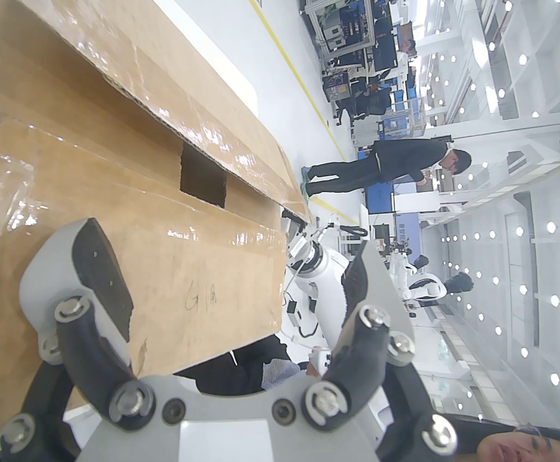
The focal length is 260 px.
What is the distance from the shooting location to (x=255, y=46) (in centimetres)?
223.6

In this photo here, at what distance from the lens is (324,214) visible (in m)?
4.14

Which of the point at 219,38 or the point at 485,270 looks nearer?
the point at 219,38

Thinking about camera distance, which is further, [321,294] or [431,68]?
[431,68]

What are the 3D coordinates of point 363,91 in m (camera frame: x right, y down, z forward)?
(1.715, -2.875, 5.640)

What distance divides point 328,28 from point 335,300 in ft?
16.18

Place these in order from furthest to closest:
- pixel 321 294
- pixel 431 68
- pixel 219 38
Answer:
pixel 431 68 → pixel 219 38 → pixel 321 294

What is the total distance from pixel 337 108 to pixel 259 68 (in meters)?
3.86

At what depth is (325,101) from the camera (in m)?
4.88

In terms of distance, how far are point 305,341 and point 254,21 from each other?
322.8cm

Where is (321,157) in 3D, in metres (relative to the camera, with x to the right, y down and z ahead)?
(0.662, -1.187, 4.369)

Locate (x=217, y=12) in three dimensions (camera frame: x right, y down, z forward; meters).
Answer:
(-0.412, -1.496, 1.683)

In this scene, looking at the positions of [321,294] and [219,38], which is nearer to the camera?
[321,294]

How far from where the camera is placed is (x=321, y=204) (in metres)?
4.04

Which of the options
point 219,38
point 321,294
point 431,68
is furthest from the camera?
point 431,68

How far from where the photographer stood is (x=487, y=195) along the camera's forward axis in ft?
24.62

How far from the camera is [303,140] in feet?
11.25

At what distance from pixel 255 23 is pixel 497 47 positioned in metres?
6.77

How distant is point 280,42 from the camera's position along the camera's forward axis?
284.5 centimetres

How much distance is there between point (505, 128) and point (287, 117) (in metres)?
6.82

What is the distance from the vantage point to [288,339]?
8.428ft

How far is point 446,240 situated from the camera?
8108 millimetres

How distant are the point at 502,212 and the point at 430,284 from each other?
6.53m
